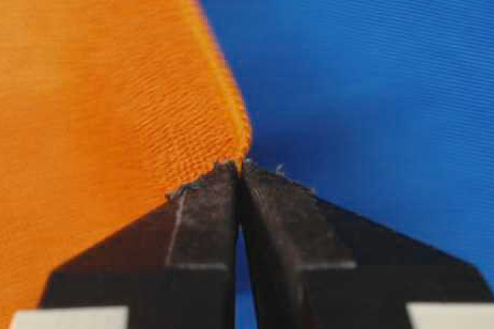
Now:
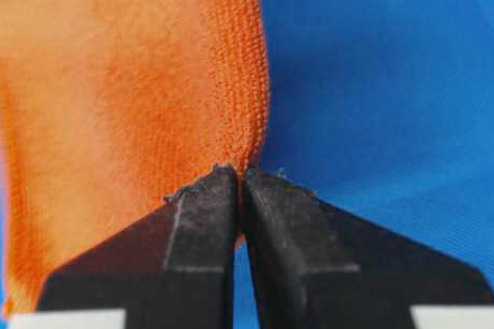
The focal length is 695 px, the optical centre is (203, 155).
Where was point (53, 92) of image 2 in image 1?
out of view
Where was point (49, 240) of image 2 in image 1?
out of view
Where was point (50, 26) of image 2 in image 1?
out of view
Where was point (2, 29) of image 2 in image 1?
out of view
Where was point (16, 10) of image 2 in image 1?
out of view
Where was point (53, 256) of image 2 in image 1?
out of view
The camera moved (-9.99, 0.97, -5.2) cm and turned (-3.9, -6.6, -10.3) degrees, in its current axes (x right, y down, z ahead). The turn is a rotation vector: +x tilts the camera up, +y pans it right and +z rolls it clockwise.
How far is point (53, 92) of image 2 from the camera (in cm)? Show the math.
Match in image 1: out of view, so can't triangulate
Estimated depth ≈ 26.7 cm
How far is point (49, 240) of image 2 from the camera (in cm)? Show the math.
Match in image 1: out of view, so can't triangulate
Estimated depth ≈ 26.0 cm
